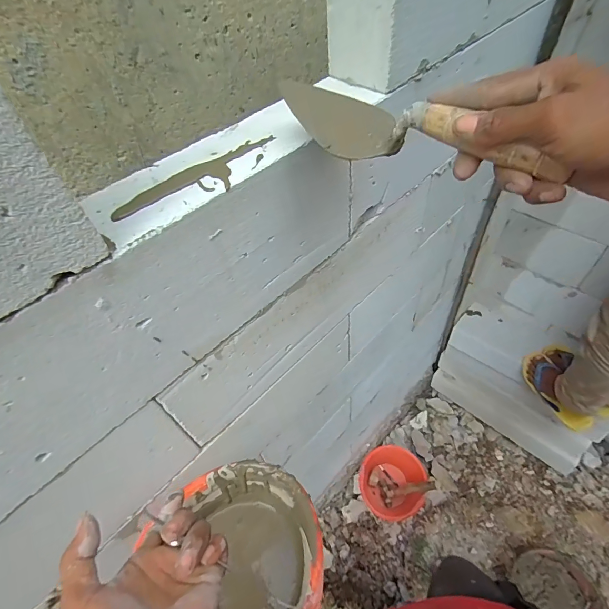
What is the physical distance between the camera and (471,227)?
107.2cm

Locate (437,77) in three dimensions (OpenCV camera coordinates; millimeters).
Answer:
(194, -330, 524)

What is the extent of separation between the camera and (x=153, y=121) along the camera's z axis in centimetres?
55.9

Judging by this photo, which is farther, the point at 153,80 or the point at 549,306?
the point at 549,306

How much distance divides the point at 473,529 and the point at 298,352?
110.2cm

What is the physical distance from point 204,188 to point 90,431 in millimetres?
283

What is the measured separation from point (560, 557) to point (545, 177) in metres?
1.301

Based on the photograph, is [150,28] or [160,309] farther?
[150,28]

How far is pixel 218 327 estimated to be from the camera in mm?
468

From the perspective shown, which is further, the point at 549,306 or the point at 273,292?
the point at 549,306

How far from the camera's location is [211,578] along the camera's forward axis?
13.29 inches

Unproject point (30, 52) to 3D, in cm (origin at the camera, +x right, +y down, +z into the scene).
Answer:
(-30.5, -28.2, 42.2)

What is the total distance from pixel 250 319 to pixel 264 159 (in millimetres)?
213

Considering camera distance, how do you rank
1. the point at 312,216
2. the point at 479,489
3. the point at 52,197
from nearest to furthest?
the point at 52,197 → the point at 312,216 → the point at 479,489

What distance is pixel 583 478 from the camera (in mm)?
1425

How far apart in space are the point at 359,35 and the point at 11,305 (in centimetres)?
45.5

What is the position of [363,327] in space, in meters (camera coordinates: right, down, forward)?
(0.138, 0.052, 0.857)

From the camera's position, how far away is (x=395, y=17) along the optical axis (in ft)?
1.307

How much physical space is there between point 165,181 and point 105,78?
0.233m

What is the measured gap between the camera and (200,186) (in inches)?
14.46

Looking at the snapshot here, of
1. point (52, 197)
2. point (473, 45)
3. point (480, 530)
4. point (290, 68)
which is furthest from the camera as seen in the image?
point (480, 530)

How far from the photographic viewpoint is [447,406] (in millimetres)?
1698

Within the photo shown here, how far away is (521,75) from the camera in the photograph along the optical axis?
0.243 metres
